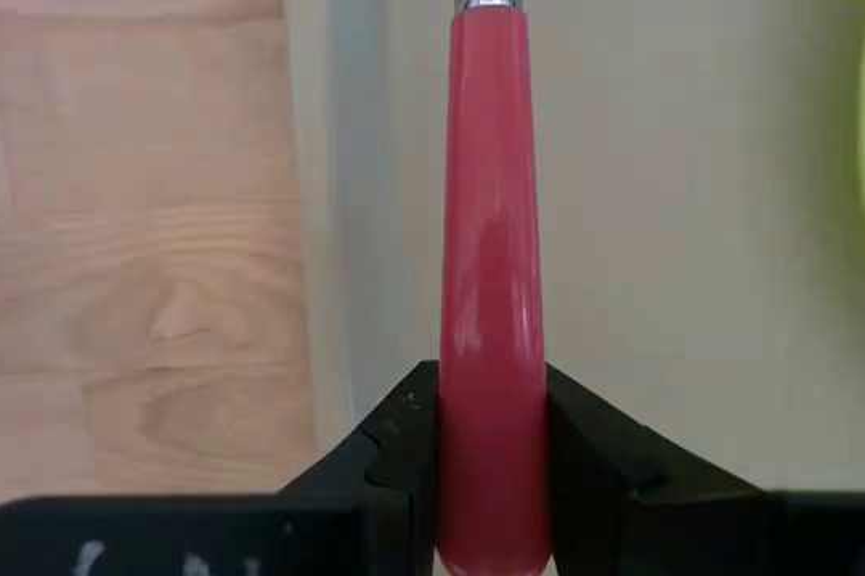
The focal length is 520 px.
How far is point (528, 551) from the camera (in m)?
0.08
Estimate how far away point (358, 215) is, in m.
0.14
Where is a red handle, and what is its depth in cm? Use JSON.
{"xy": [495, 519], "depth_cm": 7.8}
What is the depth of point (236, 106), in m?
0.13
